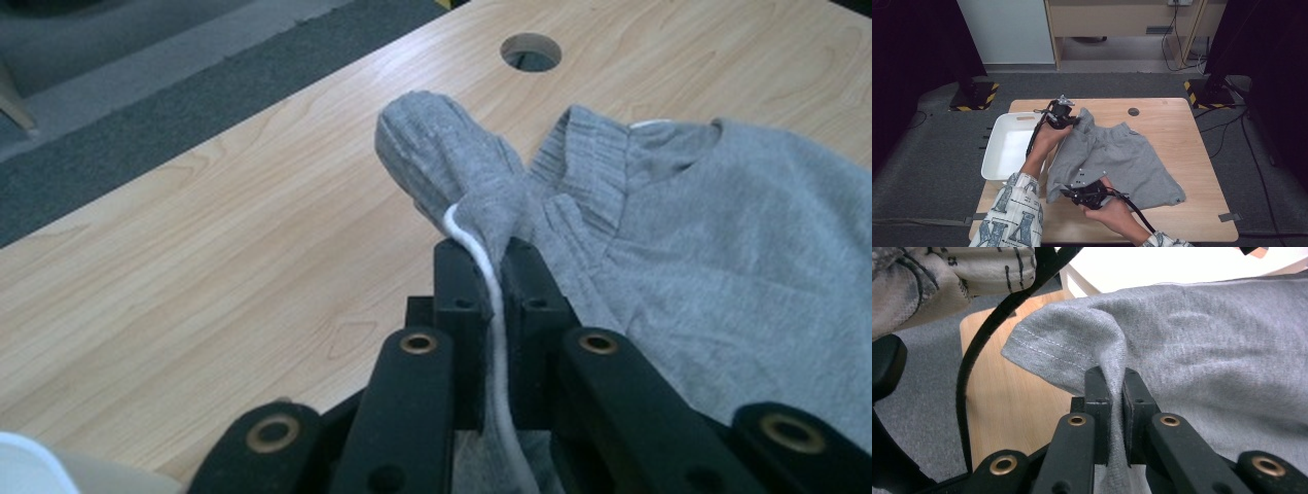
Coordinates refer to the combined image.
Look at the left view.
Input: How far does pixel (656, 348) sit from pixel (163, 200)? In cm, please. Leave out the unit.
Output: 30.5
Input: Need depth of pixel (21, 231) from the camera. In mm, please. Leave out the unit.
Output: 982
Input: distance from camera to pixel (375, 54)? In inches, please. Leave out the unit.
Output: 14.2
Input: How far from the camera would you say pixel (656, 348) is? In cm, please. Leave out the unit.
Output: 22.0
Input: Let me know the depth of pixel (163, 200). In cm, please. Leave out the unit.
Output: 28.8
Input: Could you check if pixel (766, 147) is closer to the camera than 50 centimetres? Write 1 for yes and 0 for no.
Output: 1
